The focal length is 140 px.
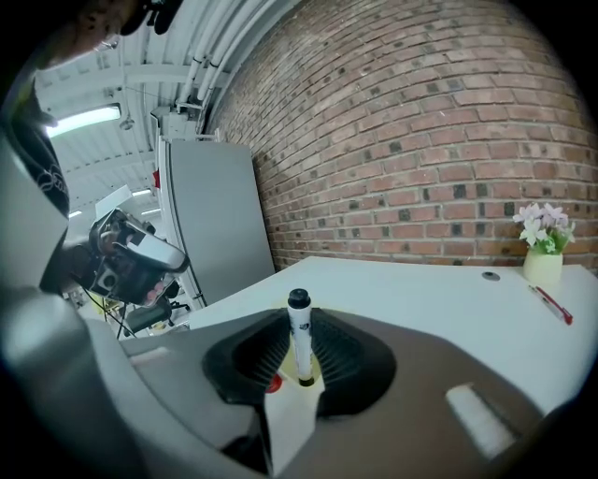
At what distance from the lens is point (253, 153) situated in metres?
0.92

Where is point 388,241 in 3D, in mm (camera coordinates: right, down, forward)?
(332, 11, 473)

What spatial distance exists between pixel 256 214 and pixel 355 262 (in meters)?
0.65

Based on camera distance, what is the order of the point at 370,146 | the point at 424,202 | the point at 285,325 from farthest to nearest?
the point at 370,146, the point at 424,202, the point at 285,325

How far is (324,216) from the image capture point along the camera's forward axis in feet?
2.13

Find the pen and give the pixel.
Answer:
(300, 341)

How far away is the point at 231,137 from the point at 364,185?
134.8cm

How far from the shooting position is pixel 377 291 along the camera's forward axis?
0.34 m

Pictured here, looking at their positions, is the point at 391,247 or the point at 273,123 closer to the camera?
the point at 391,247

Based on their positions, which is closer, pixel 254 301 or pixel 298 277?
pixel 254 301

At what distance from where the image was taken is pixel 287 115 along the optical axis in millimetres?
625

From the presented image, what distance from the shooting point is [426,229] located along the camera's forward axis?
14.58 inches

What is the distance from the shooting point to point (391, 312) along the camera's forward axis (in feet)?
0.83

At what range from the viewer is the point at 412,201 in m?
0.38

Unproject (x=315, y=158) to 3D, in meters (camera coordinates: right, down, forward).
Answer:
(0.076, -0.370, 0.595)

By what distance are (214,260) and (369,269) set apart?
2.396ft

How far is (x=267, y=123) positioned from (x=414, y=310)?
1115 mm

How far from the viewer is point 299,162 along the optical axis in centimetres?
66.3
